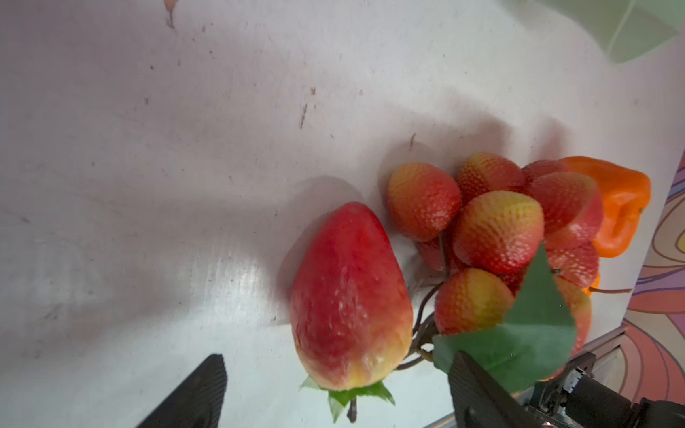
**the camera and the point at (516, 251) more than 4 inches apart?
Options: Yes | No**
Yes

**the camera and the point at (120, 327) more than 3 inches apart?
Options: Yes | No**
Yes

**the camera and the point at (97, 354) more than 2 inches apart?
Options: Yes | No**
Yes

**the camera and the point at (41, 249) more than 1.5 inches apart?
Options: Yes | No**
Yes

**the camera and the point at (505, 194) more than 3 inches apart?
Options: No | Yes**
Yes

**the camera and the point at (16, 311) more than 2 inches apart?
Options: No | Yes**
Yes

